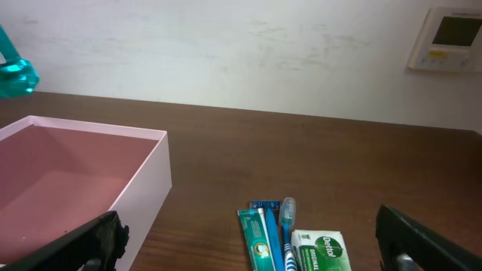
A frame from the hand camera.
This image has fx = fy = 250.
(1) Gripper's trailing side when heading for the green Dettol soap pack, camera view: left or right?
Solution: Left
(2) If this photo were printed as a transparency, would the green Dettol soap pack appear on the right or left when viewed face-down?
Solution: Left
